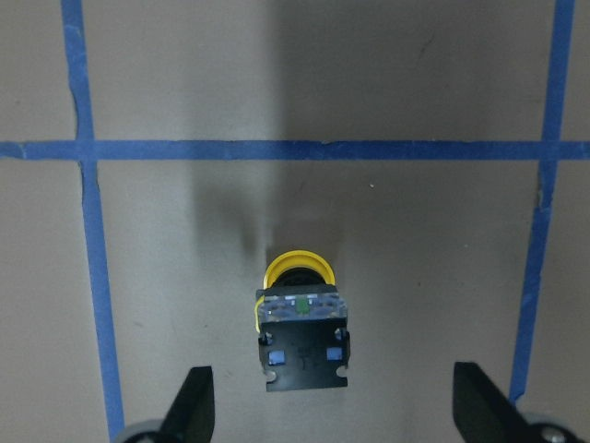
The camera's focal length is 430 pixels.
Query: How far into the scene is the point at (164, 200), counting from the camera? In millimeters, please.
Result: Roughly 223 millimeters
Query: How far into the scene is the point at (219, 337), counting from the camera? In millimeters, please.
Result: Roughly 243 millimeters
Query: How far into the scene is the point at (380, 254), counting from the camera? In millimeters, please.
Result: Roughly 234 millimeters
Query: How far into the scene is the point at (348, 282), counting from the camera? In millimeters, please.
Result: Roughly 238 millimeters
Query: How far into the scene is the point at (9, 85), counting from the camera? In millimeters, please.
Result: Roughly 207 millimeters
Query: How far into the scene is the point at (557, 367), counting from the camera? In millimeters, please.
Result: Roughly 256 millimeters
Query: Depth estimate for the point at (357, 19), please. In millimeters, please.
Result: Roughly 207 millimeters
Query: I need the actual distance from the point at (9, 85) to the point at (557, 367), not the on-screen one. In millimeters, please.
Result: Roughly 337 millimeters
